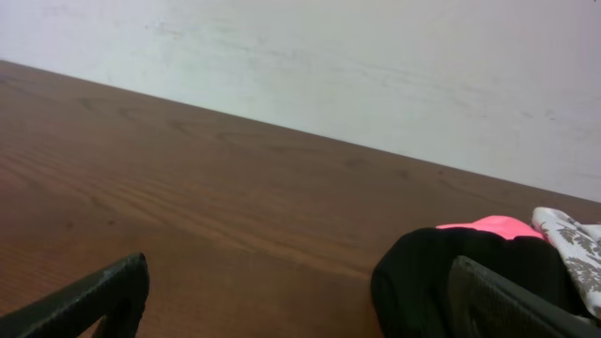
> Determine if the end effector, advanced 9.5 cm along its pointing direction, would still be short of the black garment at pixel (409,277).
yes
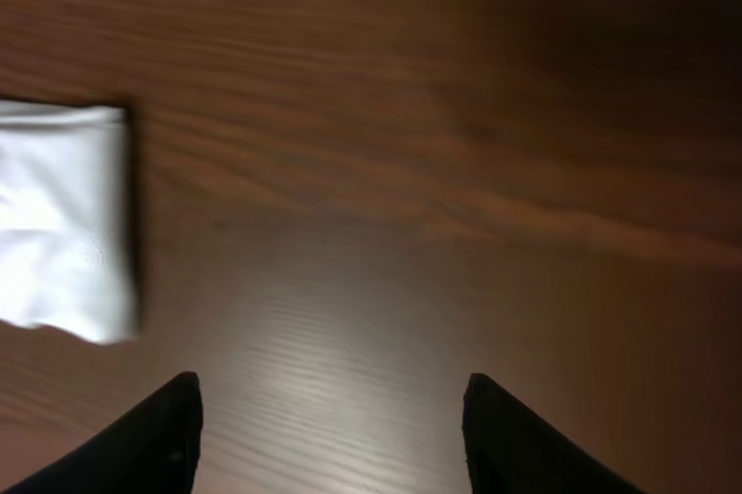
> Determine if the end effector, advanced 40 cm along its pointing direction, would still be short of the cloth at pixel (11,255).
no
